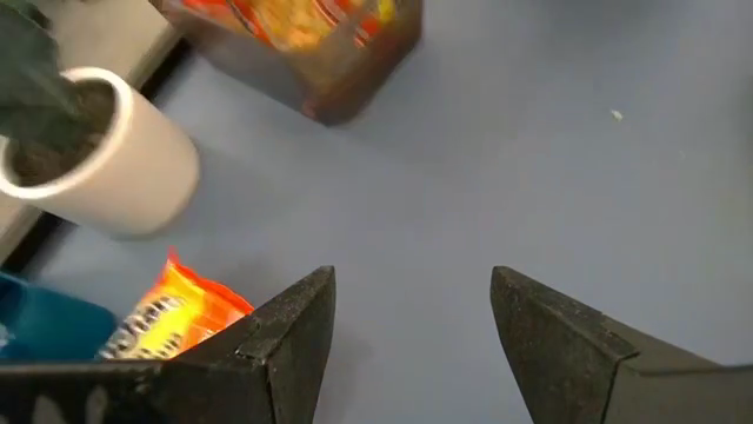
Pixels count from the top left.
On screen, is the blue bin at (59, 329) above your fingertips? No.
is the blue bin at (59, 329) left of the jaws yes
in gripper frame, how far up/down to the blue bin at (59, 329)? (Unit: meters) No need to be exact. The gripper should go 0.08 meters down.
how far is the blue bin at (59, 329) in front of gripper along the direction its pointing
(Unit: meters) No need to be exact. Estimated 0.08 meters.
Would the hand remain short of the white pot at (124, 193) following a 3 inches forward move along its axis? yes
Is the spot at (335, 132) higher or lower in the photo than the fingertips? The spot at (335, 132) is higher in the photo.
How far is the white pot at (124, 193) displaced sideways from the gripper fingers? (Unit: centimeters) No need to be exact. My estimate is 18 centimeters left.
